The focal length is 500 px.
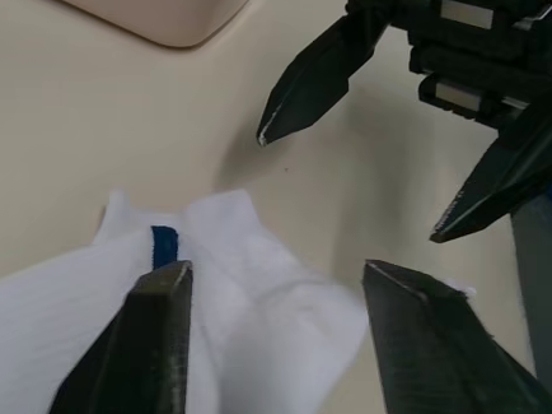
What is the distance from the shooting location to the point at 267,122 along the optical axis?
0.634 feet

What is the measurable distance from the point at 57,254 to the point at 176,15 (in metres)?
0.17

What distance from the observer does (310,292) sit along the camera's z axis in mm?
179

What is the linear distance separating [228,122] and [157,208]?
0.08 m

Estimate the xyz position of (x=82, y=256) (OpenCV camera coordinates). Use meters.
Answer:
(-0.063, 0.016, 0.157)

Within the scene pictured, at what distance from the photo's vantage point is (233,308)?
6.29 inches

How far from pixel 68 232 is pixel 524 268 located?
23.8cm

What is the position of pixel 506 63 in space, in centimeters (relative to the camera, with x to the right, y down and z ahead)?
(7.8, -4.9, 17.8)

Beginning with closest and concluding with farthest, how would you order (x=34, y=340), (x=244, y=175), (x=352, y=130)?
1. (x=34, y=340)
2. (x=244, y=175)
3. (x=352, y=130)

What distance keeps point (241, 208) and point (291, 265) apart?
31 millimetres

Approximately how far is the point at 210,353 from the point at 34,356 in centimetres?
4.8

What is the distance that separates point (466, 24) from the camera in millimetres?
176

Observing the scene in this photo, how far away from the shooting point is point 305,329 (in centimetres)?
16.5

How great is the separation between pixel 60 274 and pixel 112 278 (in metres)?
0.02

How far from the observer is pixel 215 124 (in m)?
0.24

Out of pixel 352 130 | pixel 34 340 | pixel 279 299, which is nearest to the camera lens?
pixel 34 340

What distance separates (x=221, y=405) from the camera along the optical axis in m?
0.14

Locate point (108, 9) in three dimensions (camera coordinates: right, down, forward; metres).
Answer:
(-0.094, -0.110, 0.276)

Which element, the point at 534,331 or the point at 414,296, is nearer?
the point at 414,296

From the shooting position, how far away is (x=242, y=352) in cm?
14.9

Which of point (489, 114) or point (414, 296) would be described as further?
point (489, 114)

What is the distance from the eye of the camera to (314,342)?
0.533 feet

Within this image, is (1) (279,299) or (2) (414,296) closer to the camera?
(2) (414,296)
